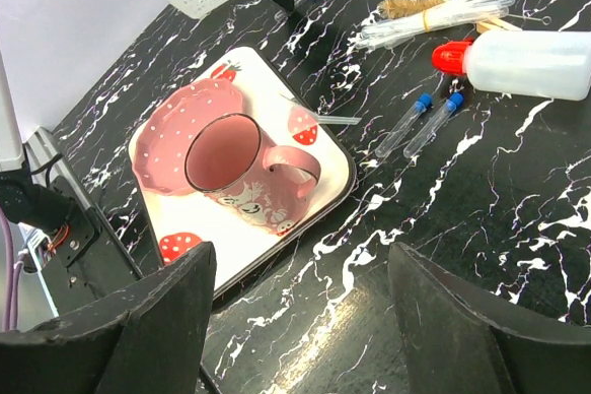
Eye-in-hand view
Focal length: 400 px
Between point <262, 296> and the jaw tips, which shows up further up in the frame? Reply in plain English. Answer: The jaw tips are further up in the frame.
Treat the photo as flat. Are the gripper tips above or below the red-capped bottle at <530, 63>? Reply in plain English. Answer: The gripper tips appear below the red-capped bottle at <530, 63> in the photo.
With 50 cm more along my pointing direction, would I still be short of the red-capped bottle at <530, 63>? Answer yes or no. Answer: no
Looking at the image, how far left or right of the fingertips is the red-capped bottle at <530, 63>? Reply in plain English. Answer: In the left-right direction, the red-capped bottle at <530, 63> is displaced from the claw by 21.0 cm to the right.
